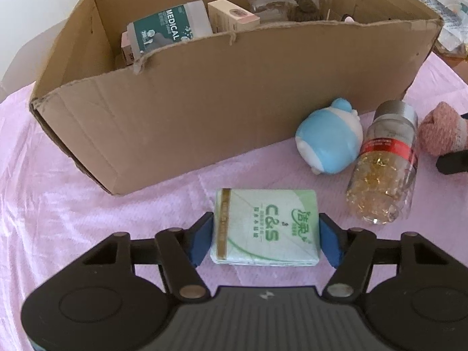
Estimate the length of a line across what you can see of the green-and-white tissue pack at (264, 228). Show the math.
Real size ≈ 4.4 cm
Endpoints: (264, 266), (266, 189)
Size in pixels = √((266 − 264)² + (266 − 189)²) = 77 px
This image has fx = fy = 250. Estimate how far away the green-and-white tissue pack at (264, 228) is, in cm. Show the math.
Depth = focal length × real size / size in pixels = 250 × 4.4 / 77 = 14.3 cm
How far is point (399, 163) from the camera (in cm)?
14.0
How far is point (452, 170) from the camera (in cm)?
16.1
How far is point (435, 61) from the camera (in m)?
0.290
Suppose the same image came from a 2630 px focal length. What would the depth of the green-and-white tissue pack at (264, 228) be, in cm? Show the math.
Depth = focal length × real size / size in pixels = 2630 × 4.4 / 77 = 150.3 cm
